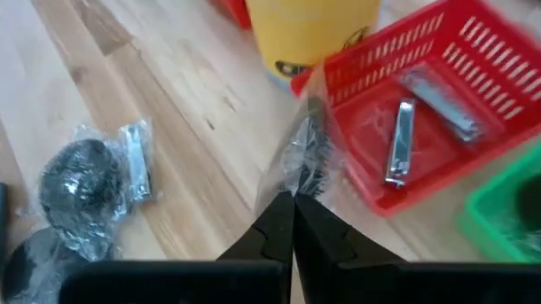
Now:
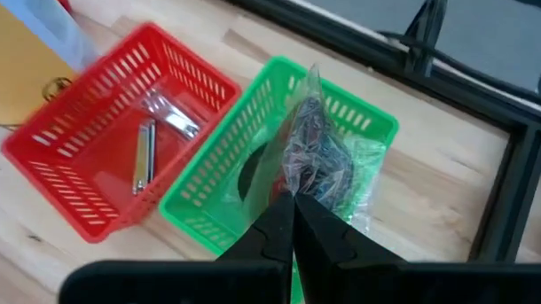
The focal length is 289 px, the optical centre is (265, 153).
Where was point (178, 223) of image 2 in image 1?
[493, 231]
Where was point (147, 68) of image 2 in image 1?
[426, 42]
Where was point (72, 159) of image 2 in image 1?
hidden
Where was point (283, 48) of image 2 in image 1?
out of view
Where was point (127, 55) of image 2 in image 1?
[424, 21]
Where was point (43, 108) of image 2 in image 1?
[338, 55]
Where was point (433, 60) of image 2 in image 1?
out of view
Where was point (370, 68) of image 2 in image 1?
out of view
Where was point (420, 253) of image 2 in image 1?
out of view
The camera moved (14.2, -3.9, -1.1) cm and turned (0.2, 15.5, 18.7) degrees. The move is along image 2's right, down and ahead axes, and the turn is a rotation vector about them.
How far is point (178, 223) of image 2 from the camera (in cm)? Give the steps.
Match in image 1: (493, 231)
Lens distortion: small
Corrected for the turn = (493, 231) rotated by (-0.2, -15.5, -18.7) degrees = (398, 166)
Parallax in x = 398 − 178 = 220 px
Pixels from centre = 398 − 265 = 133 px
Depth = (focal length × move right − pixels from centre × move ahead) ÷ parallax = (289 × 14.2 − 133 × (-1.1)) ÷ 220 = (4103.8 − (-146.3)) ÷ 220 = 4250.1 ÷ 220 = 19.3 cm
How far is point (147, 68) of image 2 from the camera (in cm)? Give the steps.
Match in image 1: (426, 42)
Lens distortion: small
Corrected for the turn = (426, 42) rotated by (-0.2, -15.5, -18.7) degrees = (298, 23)
Parallax in x = 298 − 147 = 151 px
Pixels from centre = 298 − 265 = 33 px
Depth = (focal length × move right − pixels from centre × move ahead) ÷ parallax = (289 × 14.2 − 33 × (-1.1)) ÷ 151 = (4103.8 − (-36.3)) ÷ 151 = 4140.1 ÷ 151 = 27.4 cm
